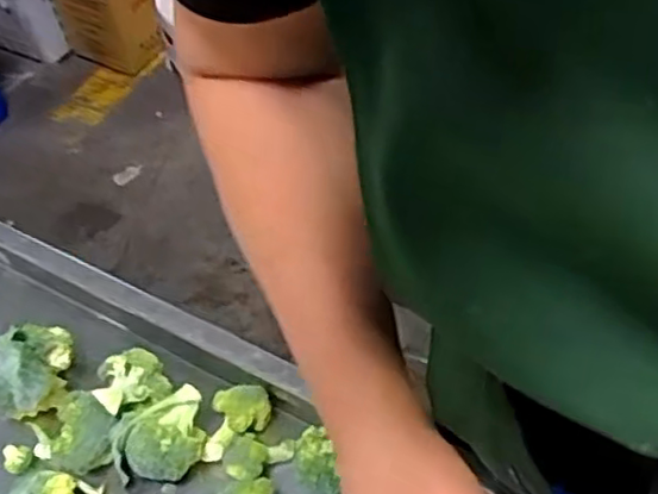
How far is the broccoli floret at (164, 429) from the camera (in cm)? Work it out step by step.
Edge pixels: (179, 387), (179, 481)
Actual size ≈ 6.8 cm
Apparent size = 481 - 387 = 94 px
Focal length ≈ 780 px
Distance = focal length × actual size / apparent size = 780 × 6.8 / 94 = 56.4 cm
